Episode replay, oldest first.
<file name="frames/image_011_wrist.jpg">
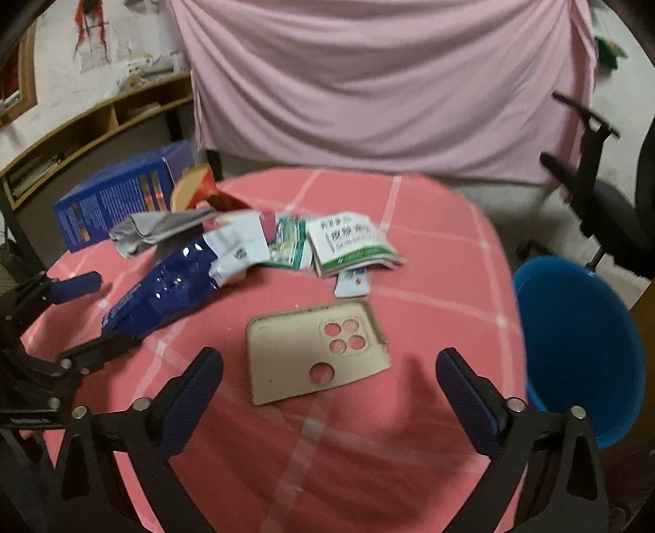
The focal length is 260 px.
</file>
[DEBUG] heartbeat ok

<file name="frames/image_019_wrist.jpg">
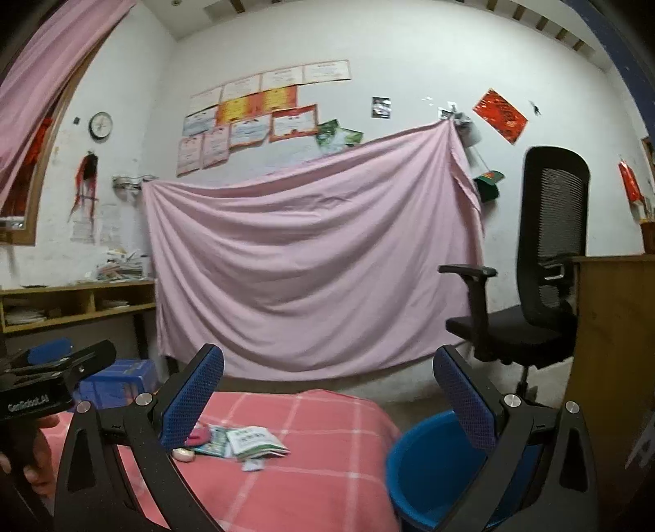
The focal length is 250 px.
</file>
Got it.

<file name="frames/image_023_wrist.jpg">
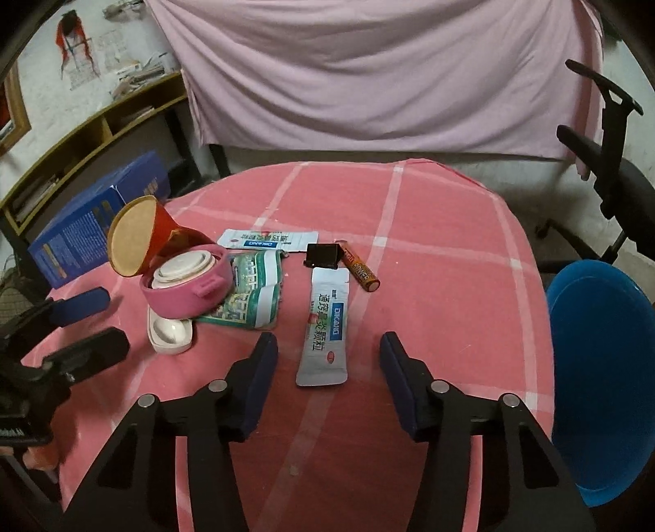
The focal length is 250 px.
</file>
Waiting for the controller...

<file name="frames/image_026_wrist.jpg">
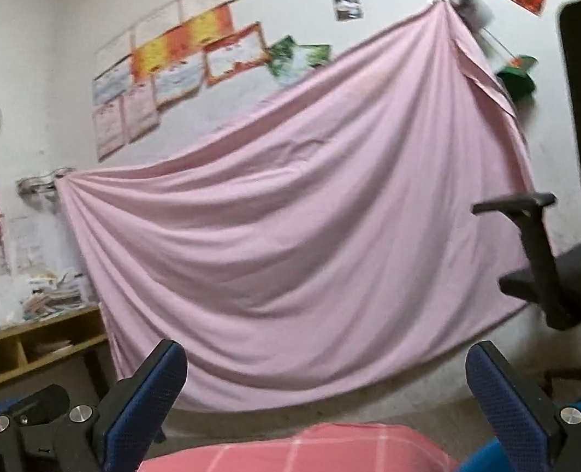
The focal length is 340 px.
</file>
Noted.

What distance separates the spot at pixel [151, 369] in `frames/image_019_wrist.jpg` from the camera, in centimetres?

~37.0 centimeters

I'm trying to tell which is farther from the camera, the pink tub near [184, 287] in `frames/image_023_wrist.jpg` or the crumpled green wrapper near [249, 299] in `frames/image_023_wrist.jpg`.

the crumpled green wrapper

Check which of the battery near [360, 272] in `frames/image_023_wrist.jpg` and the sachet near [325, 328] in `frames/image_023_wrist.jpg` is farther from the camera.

the battery

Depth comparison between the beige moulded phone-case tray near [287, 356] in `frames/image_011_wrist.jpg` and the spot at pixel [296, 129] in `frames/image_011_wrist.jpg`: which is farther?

the spot at pixel [296, 129] in `frames/image_011_wrist.jpg`

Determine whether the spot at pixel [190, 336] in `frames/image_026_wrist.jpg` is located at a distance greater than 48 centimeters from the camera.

yes

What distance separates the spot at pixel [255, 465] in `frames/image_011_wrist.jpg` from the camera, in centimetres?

~8.8 centimeters

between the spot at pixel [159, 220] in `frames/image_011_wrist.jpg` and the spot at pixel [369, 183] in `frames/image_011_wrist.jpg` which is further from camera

the spot at pixel [369, 183] in `frames/image_011_wrist.jpg`

